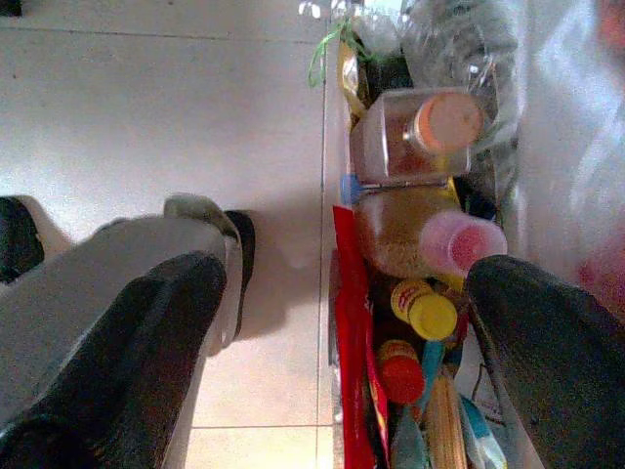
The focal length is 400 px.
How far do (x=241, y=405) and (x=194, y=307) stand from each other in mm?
638

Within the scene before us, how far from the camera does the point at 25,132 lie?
556 mm

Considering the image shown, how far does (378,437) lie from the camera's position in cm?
29.6

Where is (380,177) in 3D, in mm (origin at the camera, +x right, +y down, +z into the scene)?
(50, -39, 296)

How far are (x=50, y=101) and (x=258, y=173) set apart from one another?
0.30m

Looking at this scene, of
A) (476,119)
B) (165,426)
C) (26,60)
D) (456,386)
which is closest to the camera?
(165,426)

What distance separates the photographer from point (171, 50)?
1.826 ft

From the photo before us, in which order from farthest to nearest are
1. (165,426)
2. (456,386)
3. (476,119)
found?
(456,386) > (476,119) > (165,426)

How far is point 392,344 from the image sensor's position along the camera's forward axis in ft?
0.99

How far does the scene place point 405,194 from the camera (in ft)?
0.97

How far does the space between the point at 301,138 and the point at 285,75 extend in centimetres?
9.1

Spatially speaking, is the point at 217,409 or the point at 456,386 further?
the point at 217,409

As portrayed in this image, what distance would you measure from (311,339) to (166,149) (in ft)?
1.21

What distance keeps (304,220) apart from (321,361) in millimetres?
235

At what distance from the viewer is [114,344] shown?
0.06 meters

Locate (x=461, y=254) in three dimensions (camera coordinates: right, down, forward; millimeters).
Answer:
(77, 13, 206)

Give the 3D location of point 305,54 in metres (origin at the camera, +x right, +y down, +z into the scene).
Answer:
(-0.012, -0.253, 0.570)

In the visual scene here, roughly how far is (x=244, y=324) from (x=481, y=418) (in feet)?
1.28

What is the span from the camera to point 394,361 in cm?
28.3

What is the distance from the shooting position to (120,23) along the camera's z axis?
1.793ft

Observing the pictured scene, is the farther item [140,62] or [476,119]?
[140,62]

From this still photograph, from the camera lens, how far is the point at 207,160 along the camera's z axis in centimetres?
58.1

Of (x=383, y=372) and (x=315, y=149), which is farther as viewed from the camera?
(x=315, y=149)
